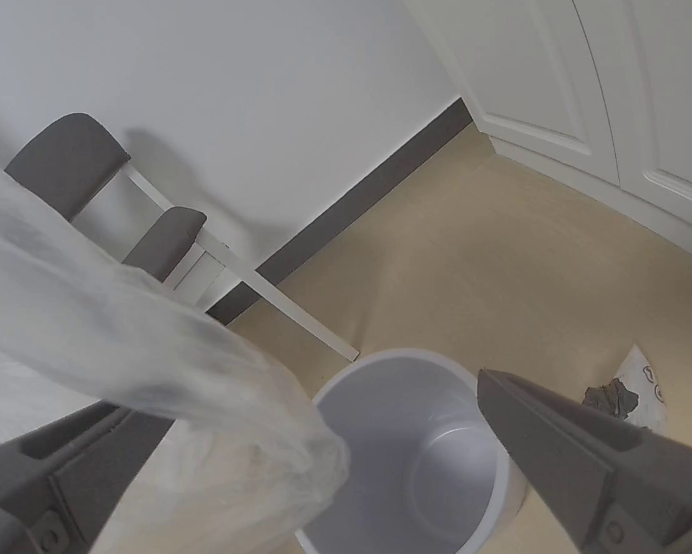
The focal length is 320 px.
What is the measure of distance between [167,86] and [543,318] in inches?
37.69

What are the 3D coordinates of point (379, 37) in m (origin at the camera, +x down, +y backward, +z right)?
(-0.622, -0.702, 0.097)

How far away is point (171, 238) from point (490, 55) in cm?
59.9

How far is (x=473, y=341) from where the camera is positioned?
549 millimetres

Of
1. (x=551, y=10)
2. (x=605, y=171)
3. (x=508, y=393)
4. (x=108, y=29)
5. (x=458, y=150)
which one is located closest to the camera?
(x=508, y=393)

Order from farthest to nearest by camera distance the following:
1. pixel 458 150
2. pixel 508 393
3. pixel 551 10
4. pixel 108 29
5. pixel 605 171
1. pixel 458 150
2. pixel 108 29
3. pixel 605 171
4. pixel 551 10
5. pixel 508 393

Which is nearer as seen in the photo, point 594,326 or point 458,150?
point 594,326

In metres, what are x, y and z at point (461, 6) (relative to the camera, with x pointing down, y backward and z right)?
(-0.423, -0.390, 0.197)

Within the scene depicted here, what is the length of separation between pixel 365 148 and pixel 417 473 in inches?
30.95

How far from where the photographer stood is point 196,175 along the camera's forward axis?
31.40 inches

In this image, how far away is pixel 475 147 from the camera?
83.4 cm

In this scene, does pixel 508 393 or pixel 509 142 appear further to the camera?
pixel 509 142

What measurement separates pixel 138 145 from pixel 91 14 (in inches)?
14.74

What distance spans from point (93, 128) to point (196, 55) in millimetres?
310

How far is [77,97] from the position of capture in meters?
0.58

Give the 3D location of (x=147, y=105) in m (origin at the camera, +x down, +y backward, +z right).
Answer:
(-0.422, -0.658, -0.512)

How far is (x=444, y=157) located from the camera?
894 millimetres

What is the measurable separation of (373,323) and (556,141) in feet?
1.68

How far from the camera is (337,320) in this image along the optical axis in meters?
0.79

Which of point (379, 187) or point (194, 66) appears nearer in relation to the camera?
point (194, 66)

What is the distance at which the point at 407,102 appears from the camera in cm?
82.4

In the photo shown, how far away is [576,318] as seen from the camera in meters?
0.45

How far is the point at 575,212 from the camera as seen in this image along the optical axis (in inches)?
21.13
